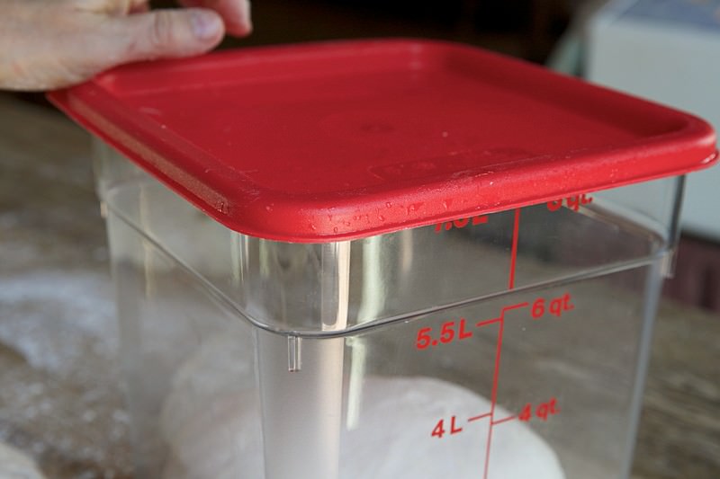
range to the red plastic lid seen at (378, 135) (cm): 58.6
